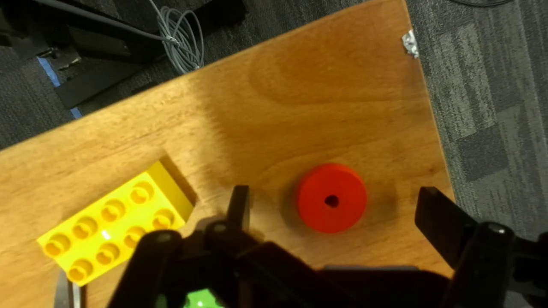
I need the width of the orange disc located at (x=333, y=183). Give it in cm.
3.5 centimetres

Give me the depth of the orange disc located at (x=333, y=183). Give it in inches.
6.1 inches

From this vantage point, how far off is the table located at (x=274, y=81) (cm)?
15.0 centimetres

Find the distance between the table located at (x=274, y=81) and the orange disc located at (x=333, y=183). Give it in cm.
5.8 centimetres

